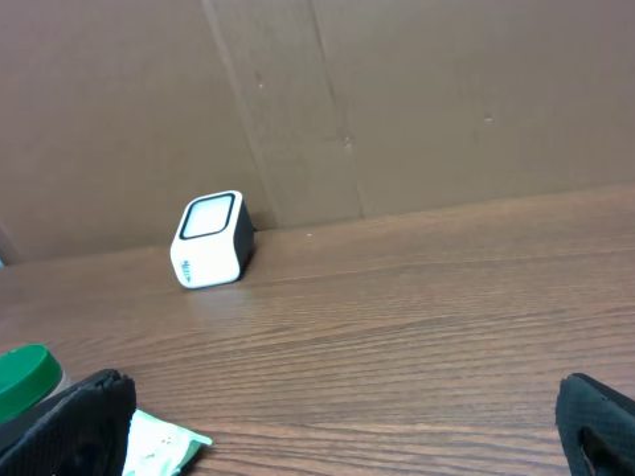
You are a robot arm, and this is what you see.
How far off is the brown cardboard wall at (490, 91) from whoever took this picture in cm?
About 52.1 centimetres
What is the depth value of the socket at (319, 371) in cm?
Not in the image
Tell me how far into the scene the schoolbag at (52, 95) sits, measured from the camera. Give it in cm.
No schoolbag in this image
